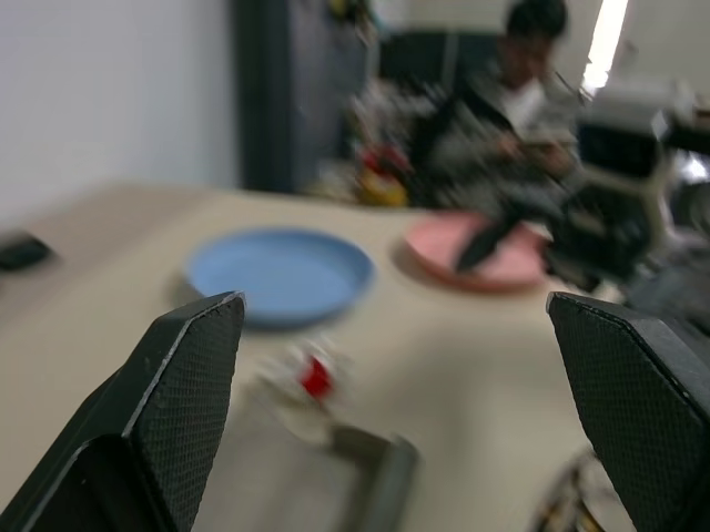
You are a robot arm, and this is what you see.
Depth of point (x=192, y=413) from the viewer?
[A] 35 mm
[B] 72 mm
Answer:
[B]
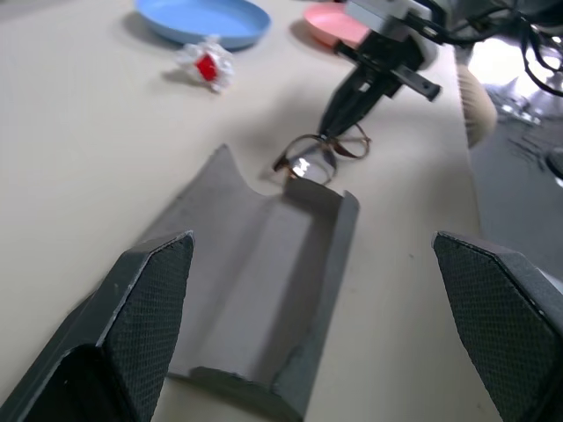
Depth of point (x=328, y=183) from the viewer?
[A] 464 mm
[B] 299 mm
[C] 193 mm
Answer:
[B]
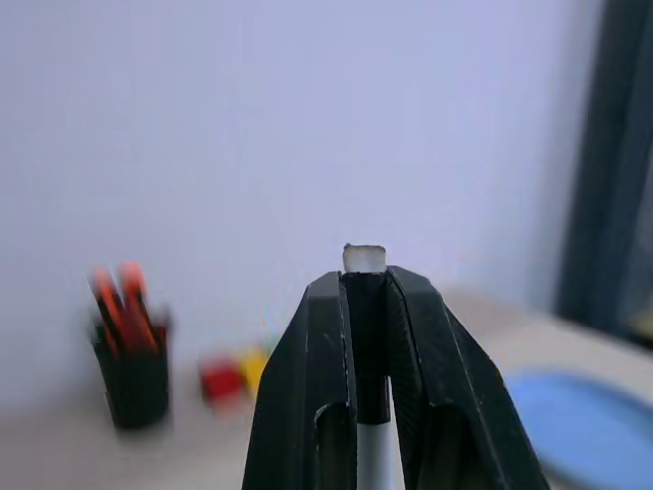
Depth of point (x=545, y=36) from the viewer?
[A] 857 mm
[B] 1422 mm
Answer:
[A]
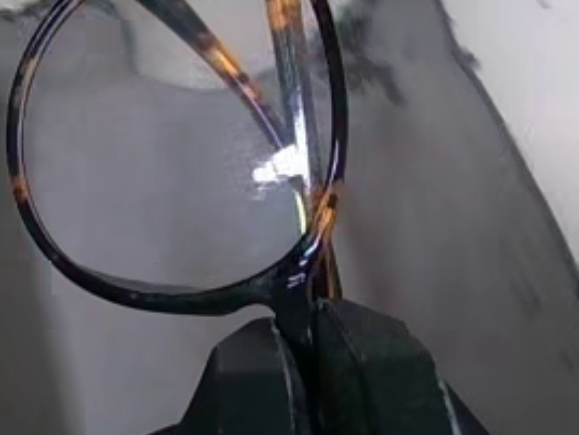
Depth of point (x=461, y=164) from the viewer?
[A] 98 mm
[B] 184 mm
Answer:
[B]
